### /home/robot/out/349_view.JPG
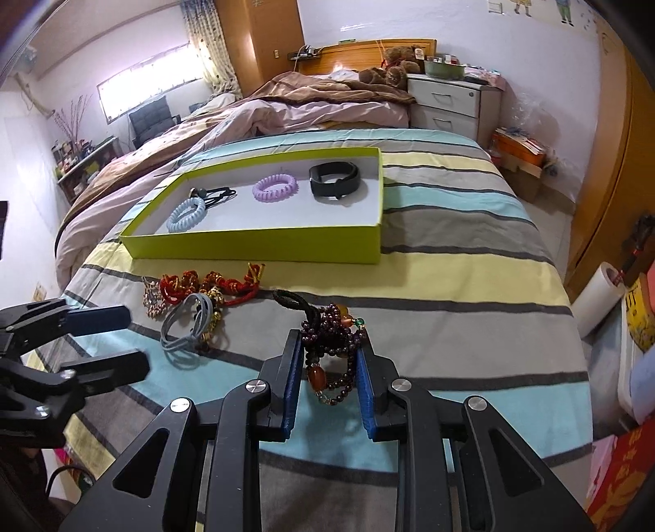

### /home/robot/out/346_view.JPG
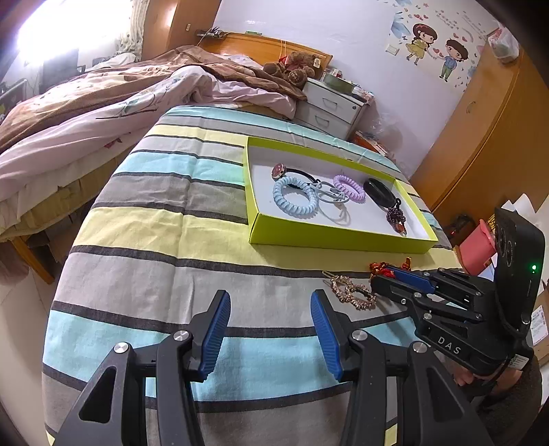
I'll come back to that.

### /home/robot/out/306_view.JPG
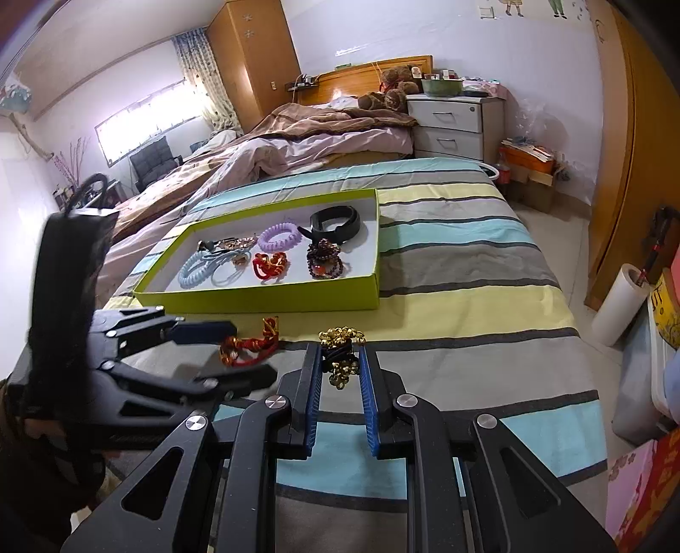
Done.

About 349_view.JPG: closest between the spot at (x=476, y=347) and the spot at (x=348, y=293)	the spot at (x=476, y=347)
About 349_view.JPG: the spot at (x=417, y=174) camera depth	10in
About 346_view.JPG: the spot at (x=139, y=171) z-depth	8in
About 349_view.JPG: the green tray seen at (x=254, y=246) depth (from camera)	7in
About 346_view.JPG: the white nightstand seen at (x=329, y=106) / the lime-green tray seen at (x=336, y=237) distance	50in
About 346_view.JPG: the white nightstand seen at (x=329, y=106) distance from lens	43in
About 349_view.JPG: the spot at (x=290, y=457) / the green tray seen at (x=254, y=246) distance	6in
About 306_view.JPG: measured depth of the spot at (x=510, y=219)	9in
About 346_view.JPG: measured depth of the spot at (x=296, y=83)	43in
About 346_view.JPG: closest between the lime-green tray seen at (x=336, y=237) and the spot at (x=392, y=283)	the spot at (x=392, y=283)
